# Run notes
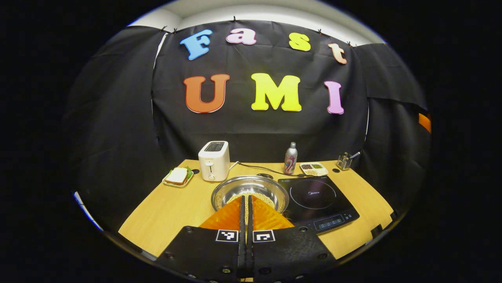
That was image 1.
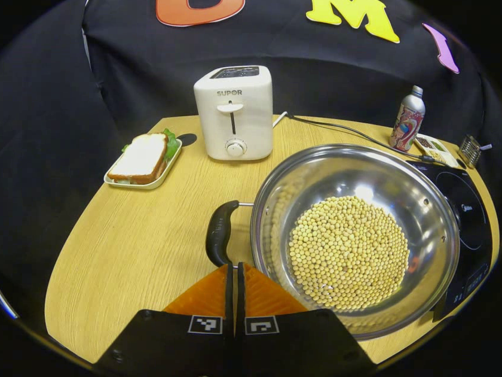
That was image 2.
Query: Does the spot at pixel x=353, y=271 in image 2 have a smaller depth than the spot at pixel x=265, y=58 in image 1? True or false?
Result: True
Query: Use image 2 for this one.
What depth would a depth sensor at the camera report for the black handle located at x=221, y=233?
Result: ~16.0 centimetres
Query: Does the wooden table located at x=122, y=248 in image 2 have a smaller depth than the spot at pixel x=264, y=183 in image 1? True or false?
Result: True
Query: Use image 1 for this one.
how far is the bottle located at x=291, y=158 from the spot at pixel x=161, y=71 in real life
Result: ~110.7 centimetres
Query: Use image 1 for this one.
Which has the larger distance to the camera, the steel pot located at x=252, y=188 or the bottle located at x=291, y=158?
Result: The bottle
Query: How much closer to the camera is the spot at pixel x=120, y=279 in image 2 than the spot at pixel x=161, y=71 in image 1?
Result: 42.6 centimetres
